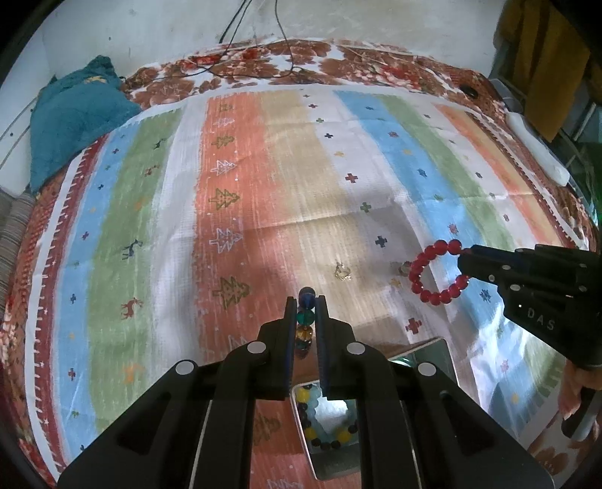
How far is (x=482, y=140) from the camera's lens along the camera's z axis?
0.493 meters

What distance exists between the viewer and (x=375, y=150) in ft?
1.241

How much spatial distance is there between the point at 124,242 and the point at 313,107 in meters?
0.445

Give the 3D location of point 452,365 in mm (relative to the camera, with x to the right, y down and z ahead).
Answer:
(130, 103, 154)

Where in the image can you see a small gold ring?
(343, 271)

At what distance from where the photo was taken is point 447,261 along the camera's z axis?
28.0 centimetres

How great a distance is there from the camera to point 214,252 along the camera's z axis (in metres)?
0.262

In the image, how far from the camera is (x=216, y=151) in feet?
1.147

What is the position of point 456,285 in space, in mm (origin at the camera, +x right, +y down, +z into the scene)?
(128, 31, 164)

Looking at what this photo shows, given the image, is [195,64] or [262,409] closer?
[262,409]

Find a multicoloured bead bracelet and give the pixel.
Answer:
(304, 319)

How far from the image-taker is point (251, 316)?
23.0 cm

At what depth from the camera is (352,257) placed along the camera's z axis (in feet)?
0.906

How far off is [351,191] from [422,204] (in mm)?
116

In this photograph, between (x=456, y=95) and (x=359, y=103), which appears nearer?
(x=359, y=103)

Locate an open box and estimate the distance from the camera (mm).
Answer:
(332,414), 184 mm

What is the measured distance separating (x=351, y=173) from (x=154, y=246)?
1.009 feet

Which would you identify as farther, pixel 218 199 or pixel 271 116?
pixel 271 116

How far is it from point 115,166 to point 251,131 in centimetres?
30.0

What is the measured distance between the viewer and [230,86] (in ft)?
1.577
